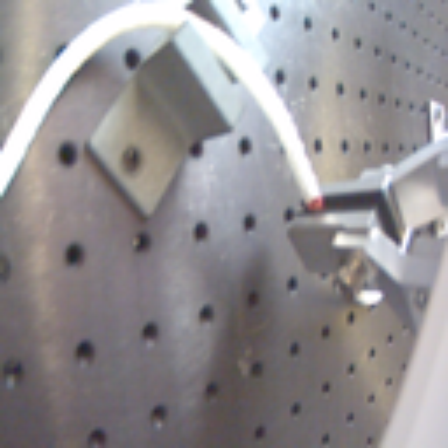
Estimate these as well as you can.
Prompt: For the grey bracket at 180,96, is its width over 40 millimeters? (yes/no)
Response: no

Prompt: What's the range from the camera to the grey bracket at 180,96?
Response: Maybe 0.118 meters.

